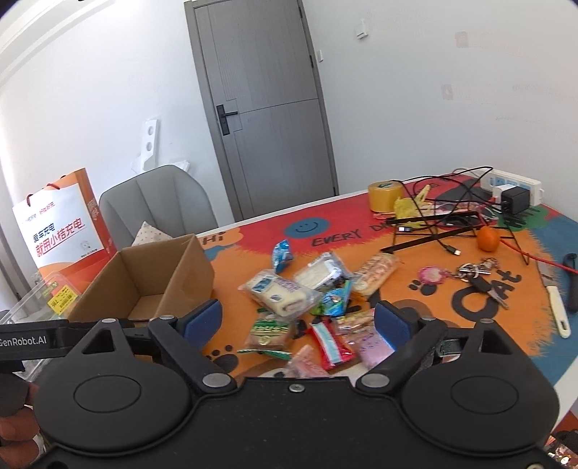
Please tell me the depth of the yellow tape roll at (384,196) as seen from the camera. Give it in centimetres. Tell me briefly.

The camera is 54 centimetres from the yellow tape roll at (384,196).

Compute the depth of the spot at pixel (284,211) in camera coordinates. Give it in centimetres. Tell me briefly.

Estimated at 68 centimetres.

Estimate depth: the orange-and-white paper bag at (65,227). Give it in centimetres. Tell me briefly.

The camera is 43 centimetres from the orange-and-white paper bag at (65,227).

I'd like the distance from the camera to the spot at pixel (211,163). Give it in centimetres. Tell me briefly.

I'd say 191 centimetres.

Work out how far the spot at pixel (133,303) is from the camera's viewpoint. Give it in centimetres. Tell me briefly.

I'd estimate 40 centimetres.

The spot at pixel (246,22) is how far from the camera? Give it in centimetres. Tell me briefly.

That's 151 centimetres.

